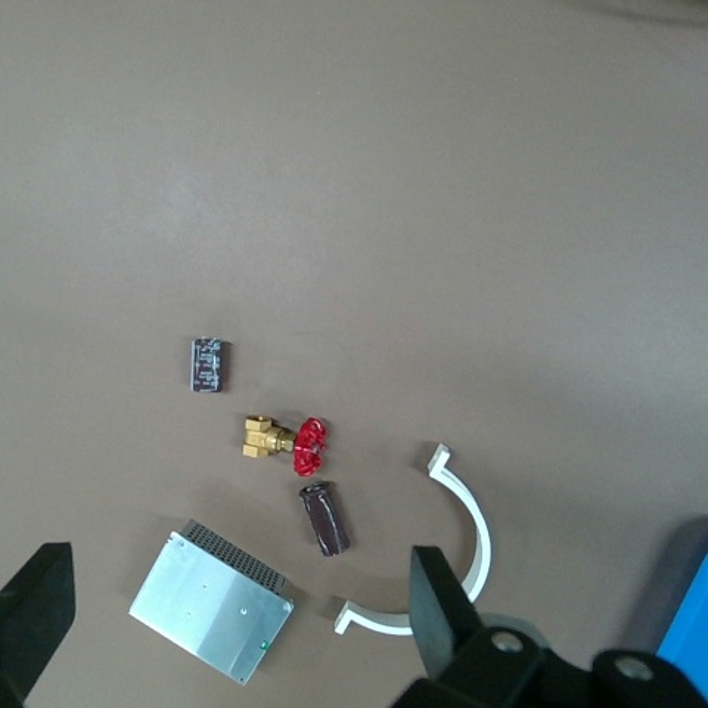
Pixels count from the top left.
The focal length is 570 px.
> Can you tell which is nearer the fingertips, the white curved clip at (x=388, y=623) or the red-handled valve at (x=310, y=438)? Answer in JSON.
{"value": "red-handled valve"}
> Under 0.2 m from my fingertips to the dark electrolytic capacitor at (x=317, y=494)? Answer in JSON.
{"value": false}
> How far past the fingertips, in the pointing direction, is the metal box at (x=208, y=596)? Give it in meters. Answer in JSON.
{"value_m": 0.35}
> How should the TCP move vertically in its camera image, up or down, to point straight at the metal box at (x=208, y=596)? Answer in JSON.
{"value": "down"}
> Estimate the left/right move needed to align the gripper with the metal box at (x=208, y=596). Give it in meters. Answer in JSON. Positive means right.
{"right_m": -0.05}
